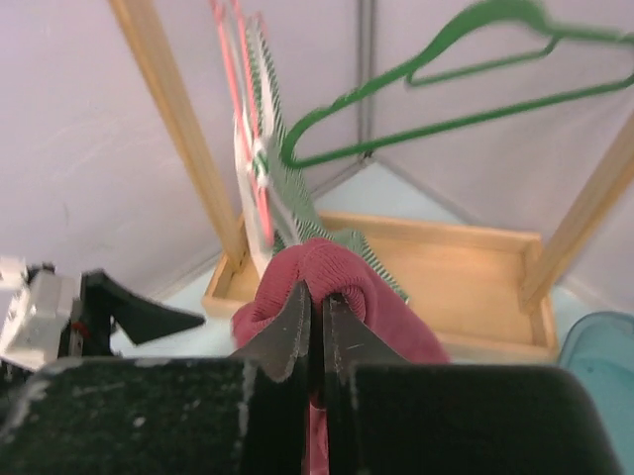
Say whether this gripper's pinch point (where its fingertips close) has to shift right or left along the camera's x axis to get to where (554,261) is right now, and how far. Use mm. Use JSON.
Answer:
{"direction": "right", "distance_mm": 334}

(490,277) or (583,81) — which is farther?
(490,277)

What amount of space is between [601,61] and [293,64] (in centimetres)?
46.4

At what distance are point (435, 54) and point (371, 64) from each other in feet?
1.579

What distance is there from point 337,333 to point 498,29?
2.020 feet

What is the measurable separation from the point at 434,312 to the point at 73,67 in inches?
25.10

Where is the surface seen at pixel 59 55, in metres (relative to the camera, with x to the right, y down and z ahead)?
(-0.319, -0.225, 0.467)

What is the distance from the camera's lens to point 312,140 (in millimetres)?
836

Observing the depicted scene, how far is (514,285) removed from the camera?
0.683m

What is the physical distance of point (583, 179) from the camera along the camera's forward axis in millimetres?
575

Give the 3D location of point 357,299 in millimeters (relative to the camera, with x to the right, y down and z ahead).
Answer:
(12, 19, 125)

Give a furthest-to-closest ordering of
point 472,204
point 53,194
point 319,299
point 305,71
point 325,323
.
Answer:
point 472,204 → point 305,71 → point 53,194 → point 319,299 → point 325,323

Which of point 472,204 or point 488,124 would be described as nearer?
point 488,124

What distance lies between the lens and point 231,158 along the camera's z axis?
737 mm

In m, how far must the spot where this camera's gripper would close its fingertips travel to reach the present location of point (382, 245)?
0.618

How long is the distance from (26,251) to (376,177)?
2.205 feet

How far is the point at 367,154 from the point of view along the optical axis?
3.102ft

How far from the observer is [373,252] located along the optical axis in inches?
29.45

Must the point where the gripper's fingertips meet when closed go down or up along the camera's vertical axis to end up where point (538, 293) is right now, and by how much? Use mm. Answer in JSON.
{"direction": "down", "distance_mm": 67}

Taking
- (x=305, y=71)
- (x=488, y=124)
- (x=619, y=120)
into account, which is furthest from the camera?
(x=305, y=71)

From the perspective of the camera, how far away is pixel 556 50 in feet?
1.666

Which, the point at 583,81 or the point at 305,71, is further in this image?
the point at 305,71

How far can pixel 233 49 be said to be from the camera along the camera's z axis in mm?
367

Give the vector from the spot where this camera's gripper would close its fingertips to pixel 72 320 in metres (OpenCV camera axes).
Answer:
(-0.193, 0.046, 0.149)

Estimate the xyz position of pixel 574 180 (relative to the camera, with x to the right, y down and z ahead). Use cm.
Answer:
(38.7, -9.1, 58.8)

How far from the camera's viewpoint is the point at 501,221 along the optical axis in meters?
0.750

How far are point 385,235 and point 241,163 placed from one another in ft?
1.436
